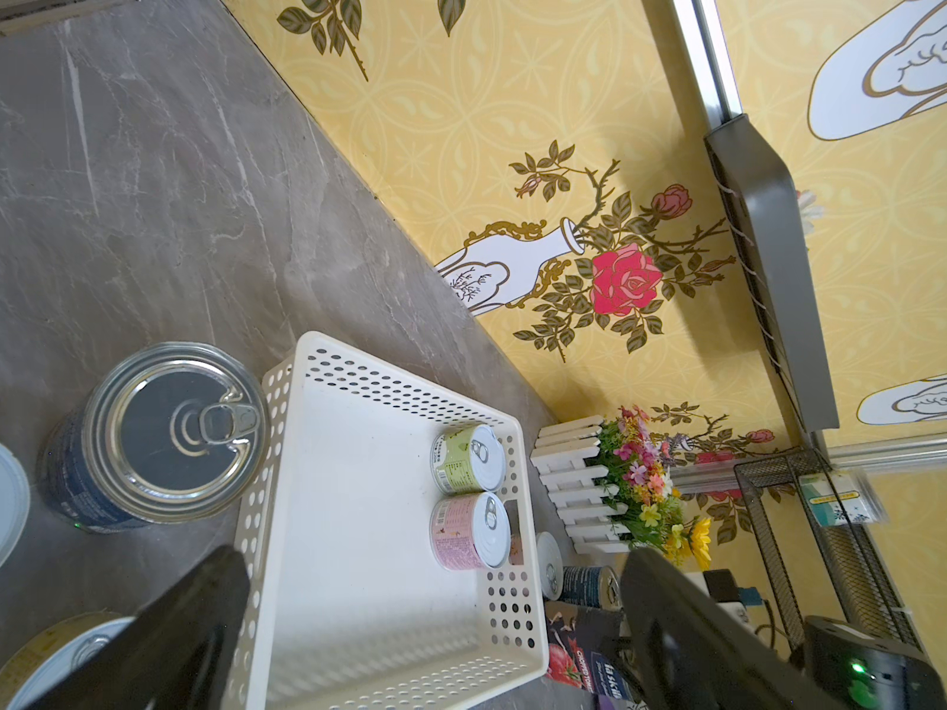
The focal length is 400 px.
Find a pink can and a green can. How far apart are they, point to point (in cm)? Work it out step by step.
Pink can: pixel (470, 528), depth ≈ 43.1 cm
Green can: pixel (466, 460), depth ≈ 46.4 cm
Offset in the image plane ≈ 6.1 cm
Depth offset = 46.4 − 43.1 = 3.3 cm
Distance = √(offset in the image plane² + depth offset²) = √(6.1² + 3.3²) = 6.9 cm
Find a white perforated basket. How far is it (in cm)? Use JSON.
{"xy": [371, 629], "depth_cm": 36.5}
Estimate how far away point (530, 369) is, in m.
0.793
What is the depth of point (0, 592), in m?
0.208
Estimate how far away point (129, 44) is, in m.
0.354
